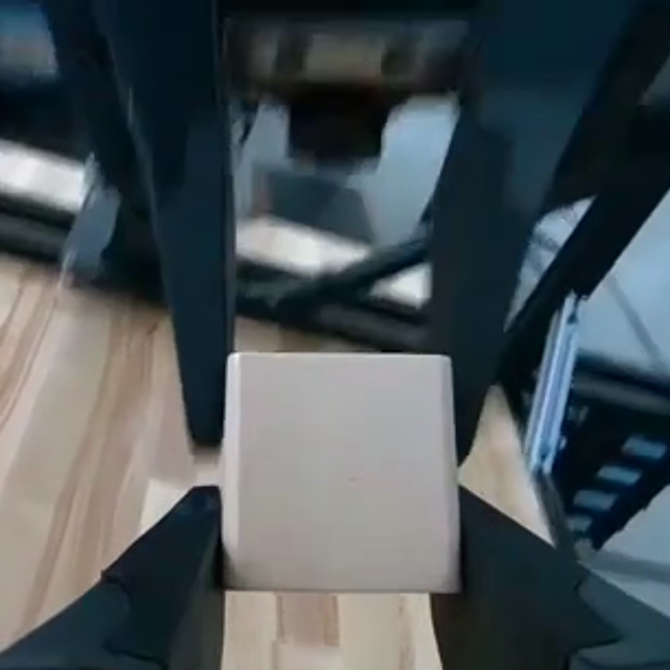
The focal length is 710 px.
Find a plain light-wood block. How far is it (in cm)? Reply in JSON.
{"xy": [338, 478], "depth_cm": 9.1}
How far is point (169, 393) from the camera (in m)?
0.55
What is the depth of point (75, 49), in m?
0.14
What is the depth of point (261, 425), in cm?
9.2
